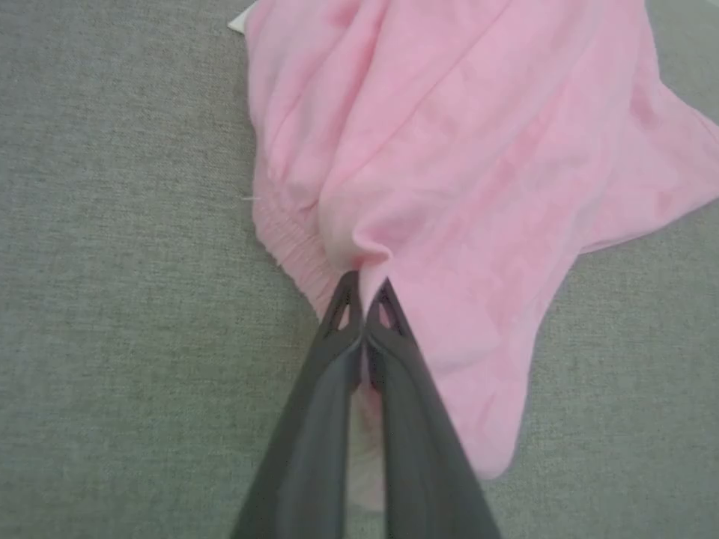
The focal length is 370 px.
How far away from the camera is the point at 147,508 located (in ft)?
0.369

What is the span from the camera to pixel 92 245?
118 mm

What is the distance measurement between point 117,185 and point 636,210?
0.243m

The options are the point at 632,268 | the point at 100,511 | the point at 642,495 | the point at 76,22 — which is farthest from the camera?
the point at 632,268

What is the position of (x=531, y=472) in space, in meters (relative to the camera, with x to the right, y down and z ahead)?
(0.069, 0.082, 0.151)

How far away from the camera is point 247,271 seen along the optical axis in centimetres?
13.2

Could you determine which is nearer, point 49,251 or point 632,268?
point 49,251

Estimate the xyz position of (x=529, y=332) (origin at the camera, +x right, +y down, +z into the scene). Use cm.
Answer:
(7.1, 2.6, 15.8)

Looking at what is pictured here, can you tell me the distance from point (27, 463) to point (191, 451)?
4.5cm

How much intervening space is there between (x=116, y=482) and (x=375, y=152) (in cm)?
13.9

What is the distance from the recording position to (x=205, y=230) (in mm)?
130

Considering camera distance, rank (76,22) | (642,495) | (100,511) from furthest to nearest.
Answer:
(642,495) → (76,22) → (100,511)

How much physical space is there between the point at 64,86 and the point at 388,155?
121 millimetres

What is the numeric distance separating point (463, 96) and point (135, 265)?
0.145 m

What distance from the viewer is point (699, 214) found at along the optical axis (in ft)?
0.716

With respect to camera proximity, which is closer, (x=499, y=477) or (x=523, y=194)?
(x=499, y=477)

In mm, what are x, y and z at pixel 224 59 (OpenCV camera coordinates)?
(-57, -88, 149)

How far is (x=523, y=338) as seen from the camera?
0.510ft

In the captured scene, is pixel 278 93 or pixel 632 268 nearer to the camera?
pixel 278 93

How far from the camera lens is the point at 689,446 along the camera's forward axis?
0.585 feet

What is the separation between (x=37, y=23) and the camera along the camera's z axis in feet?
0.425

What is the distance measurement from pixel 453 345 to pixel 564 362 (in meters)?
0.066

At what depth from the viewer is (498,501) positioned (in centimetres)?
14.5
